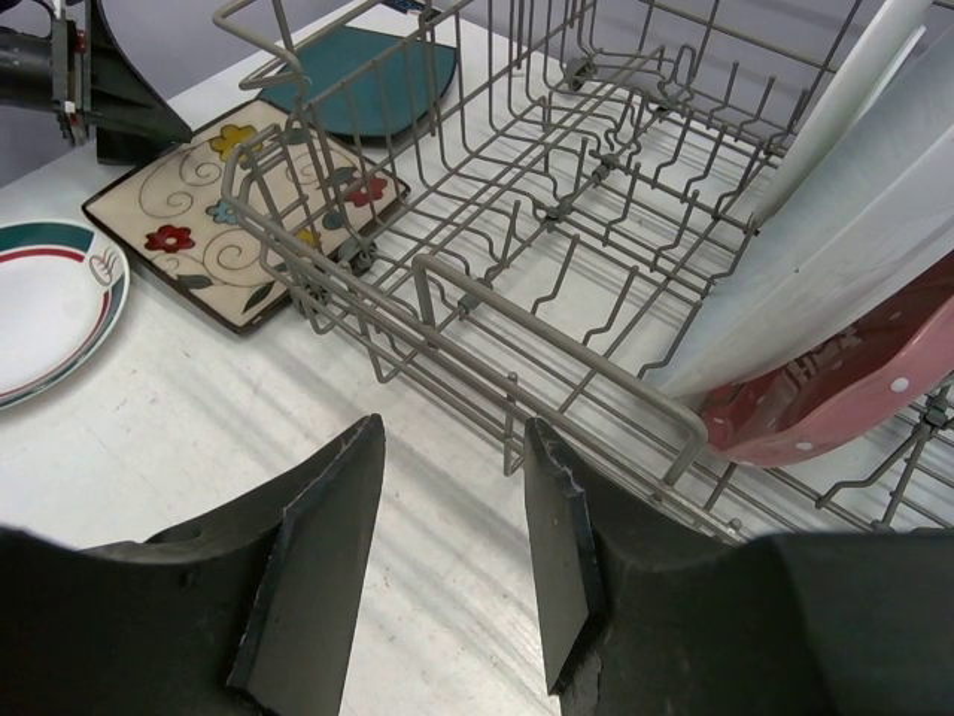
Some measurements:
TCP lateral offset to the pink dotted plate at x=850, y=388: Right: 16 cm.
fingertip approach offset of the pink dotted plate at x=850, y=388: 7 cm.
